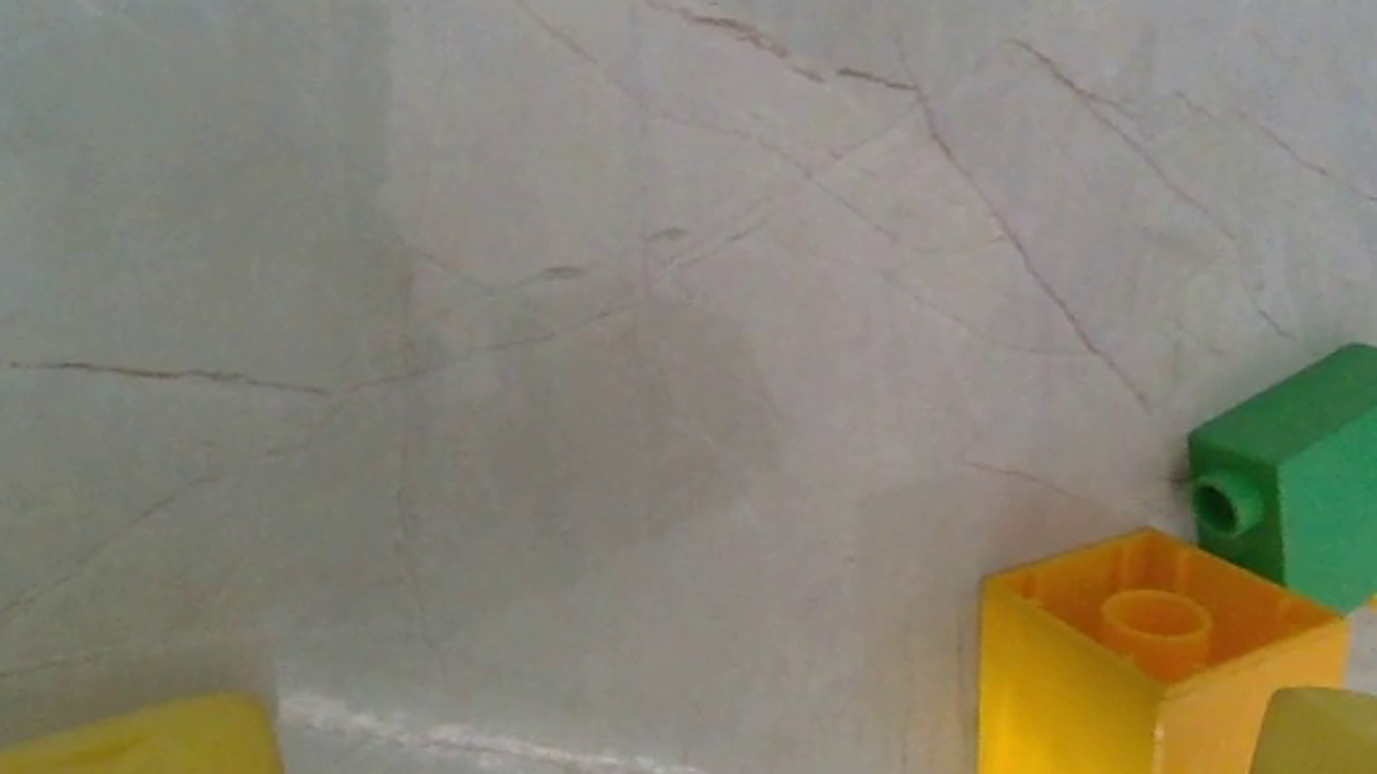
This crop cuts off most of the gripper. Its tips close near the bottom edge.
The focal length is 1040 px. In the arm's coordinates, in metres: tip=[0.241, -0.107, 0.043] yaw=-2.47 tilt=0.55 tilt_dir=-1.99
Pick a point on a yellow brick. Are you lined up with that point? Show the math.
Yellow brick: pixel (1128, 735)
Going straight down, the gripper lands at: (645, 624)
Gap right in the image ≈ 0.049 m
Gap up in the image ≈ -0.014 m
Image right, in the arm's axes = (cos(yaw), sin(yaw)) = (cos(-2.47), sin(-2.47)) = (-0.783, -0.622)
Image up, in the arm's axes = (-sin(yaw), cos(yaw)) = (0.622, -0.783)
Move = gap right × image right + gap up × image up = 0.049 × (-0.783, -0.622) + (-0.014) × (0.622, -0.783) = (-0.047, -0.020) m
Target = tip + move = (0.241, -0.107) + (-0.047, -0.020) = (0.194, -0.127) m
Distance to move = √((-0.047)² + (-0.020)²) = 0.051 m
Lined up (within 0.02 m)? 0.051 ≥ 0.02, so no
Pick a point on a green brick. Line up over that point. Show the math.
Green brick: pixel (1325, 475)
Going straight down, the gripper lands at: (645, 624)
Gap right in the image ≈ 0.093 m
Gap up in the image ≈ 0.008 m
Image right, in the arm's axes = (cos(yaw), sin(yaw)) = (cos(-2.47), sin(-2.47)) = (-0.783, -0.622)
Image up, in the arm's axes = (-sin(yaw), cos(yaw)) = (0.622, -0.783)
Move = gap right × image right + gap up × image up = 0.093 × (-0.783, -0.622) + 0.008 × (0.622, -0.783) = (-0.068, -0.064) m
Target = tip + move = (0.241, -0.107) + (-0.068, -0.064) = (0.173, -0.171) m
Distance to move = √((-0.068)² + (-0.064)²) = 0.093 m
Already lined up (within 0.02 m)? 0.093 ≥ 0.02, so no
